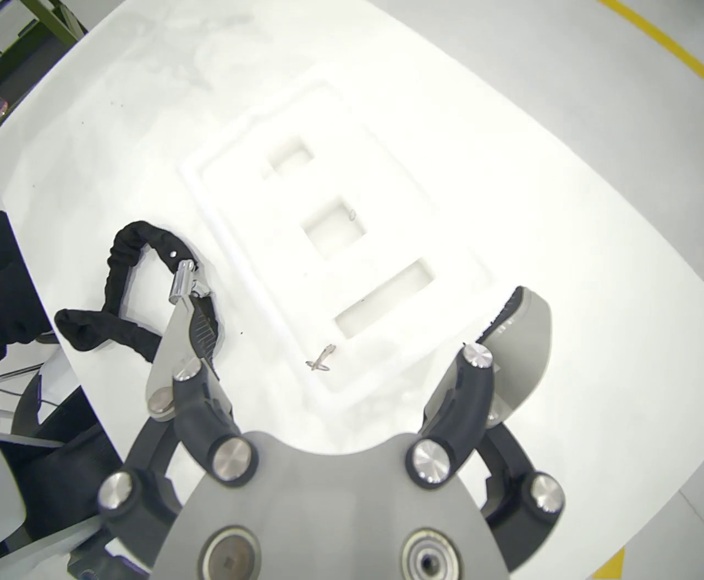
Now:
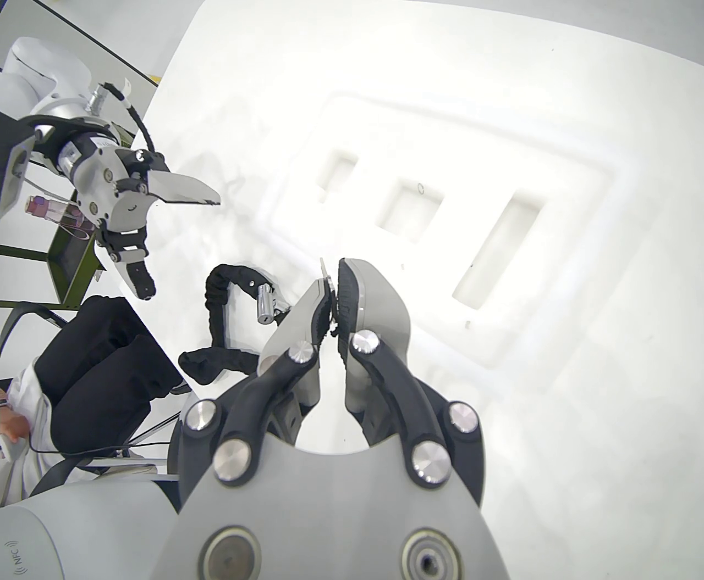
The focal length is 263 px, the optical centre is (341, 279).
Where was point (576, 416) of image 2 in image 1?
hidden
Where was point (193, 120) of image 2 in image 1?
[161, 46]
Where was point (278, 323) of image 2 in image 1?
[194, 308]
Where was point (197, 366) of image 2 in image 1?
[77, 328]
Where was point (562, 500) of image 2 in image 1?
hidden
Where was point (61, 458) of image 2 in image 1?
out of view
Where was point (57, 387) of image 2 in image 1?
out of view
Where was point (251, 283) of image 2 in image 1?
[172, 253]
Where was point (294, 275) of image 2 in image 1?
[221, 258]
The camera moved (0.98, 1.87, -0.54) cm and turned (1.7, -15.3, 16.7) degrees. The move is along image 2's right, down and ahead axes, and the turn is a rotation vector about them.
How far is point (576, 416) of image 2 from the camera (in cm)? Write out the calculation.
Same point in image 1: hidden, so can't triangulate
Depth by eye ≈ 19.8 cm
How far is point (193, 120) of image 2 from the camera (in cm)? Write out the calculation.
Same point in image 1: (161, 46)
Lens distortion: too large to triangulate
Depth by eye ≈ 45.3 cm
